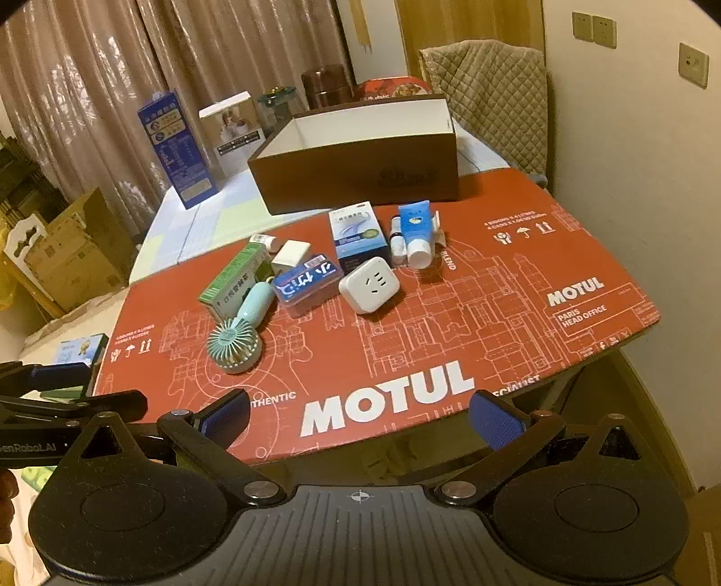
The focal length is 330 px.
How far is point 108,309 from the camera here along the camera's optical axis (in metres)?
1.027

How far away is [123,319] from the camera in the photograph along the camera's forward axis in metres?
0.507

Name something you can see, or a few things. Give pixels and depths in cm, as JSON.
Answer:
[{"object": "white plug adapter", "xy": [370, 284], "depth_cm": 37.8}, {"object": "teal hand fan", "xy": [237, 341], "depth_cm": 36.7}, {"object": "blue tube", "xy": [416, 226], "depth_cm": 42.9}, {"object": "blue floss case", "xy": [307, 280], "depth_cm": 41.4}, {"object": "blue-white carton", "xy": [358, 232], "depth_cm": 44.3}, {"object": "open brown box", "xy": [361, 180], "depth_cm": 51.5}]

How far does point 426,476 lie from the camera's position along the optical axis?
26.40 inches

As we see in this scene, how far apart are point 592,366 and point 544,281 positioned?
0.909m

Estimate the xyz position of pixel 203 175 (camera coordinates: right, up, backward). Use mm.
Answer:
(-365, 320, -682)

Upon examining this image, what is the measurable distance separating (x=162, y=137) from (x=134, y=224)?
146.2cm

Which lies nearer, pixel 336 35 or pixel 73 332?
pixel 73 332

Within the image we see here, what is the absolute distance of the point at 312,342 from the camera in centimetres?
38.9

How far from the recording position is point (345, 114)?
0.644 metres

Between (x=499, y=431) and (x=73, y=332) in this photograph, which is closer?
(x=499, y=431)

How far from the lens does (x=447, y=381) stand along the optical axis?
0.322 meters

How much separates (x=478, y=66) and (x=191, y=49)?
1308mm

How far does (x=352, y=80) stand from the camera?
1.411 metres

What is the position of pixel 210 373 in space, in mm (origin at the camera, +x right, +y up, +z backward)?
(-188, -76, -390)

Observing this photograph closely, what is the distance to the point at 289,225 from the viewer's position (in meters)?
0.567

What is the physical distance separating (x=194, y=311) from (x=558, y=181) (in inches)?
47.90

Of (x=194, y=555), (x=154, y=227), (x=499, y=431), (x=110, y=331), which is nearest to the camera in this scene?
(x=194, y=555)
